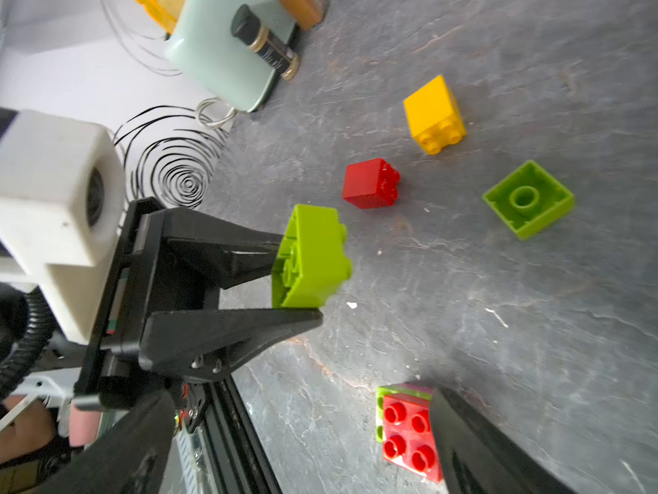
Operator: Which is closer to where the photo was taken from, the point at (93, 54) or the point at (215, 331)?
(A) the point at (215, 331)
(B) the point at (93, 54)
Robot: (A) the point at (215, 331)
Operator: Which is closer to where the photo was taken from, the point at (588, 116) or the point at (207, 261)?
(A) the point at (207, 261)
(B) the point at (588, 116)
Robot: (A) the point at (207, 261)
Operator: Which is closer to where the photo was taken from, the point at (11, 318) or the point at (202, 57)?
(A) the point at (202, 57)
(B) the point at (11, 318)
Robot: (B) the point at (11, 318)
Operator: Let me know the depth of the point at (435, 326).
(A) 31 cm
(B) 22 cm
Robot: (B) 22 cm
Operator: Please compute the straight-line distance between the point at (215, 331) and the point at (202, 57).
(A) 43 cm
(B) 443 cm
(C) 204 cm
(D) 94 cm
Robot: (A) 43 cm
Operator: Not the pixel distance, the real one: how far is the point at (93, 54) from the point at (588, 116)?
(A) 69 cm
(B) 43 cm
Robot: (A) 69 cm
